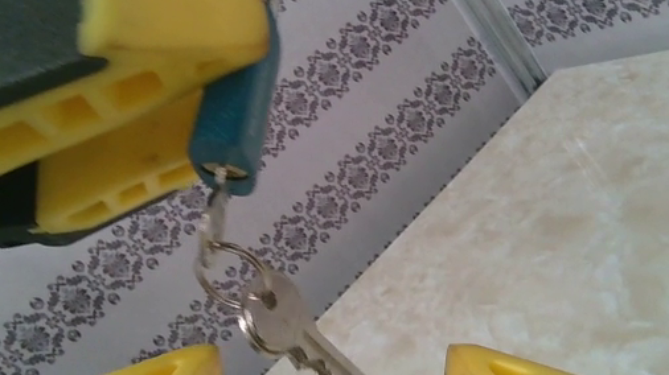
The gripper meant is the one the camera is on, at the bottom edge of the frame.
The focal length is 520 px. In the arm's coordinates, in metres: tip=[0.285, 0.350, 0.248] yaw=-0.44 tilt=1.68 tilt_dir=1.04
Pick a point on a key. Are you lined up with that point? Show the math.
Key: pixel (282, 317)
Going straight down, the gripper lands at: (334, 370)
Error right in the picture ≈ -0.010 m
Error up in the picture ≈ 0.019 m
Picture right, in the arm's axes = (cos(yaw), sin(yaw)) = (cos(-0.44), sin(-0.44)) = (0.905, -0.426)
Picture up, in the arm's axes = (-sin(yaw), cos(yaw)) = (0.426, 0.905)
Move = error right · picture right + error up · picture up = -0.010 · (0.905, -0.426) + 0.019 · (0.426, 0.905) = (-0.001, 0.021) m
Goal = tip + move = (0.285, 0.350) + (-0.001, 0.021) = (0.284, 0.371) m
Length of the move = √((-0.001)² + 0.021²) = 0.021 m
Lined up (within 0.02 m)? 0.021 ≥ 0.02, so no
